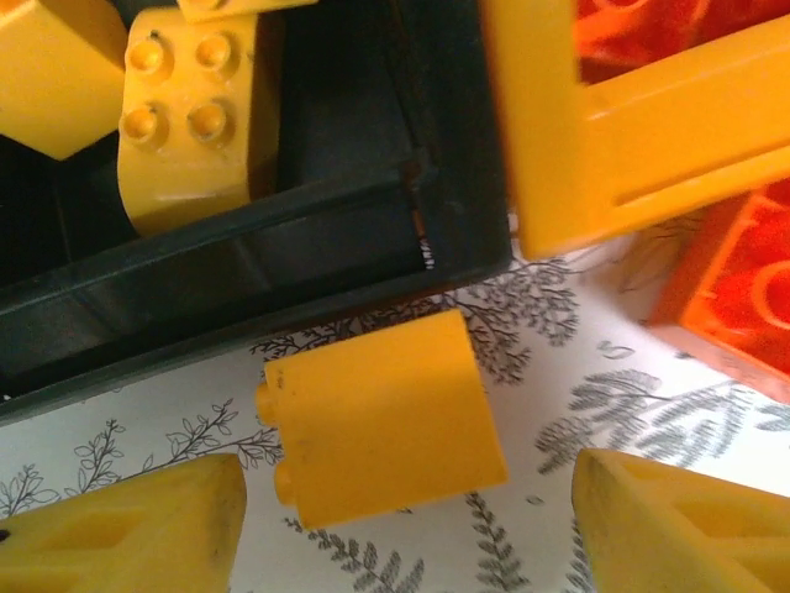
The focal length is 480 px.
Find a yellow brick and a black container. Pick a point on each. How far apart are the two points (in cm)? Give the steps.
Yellow brick: at (383, 414), depth ≈ 8.6 cm
Black container: at (125, 295), depth ≈ 8.3 cm
Difference in the image plane ≈ 4.9 cm
Depth difference = 8.6 − 8.3 = 0.3 cm
Total distance = √(difference in the image plane² + depth difference²) = √(4.9² + 0.3²) = 4.9 cm
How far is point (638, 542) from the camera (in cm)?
7.0
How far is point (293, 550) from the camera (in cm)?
11.7
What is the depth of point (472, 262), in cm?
8.3
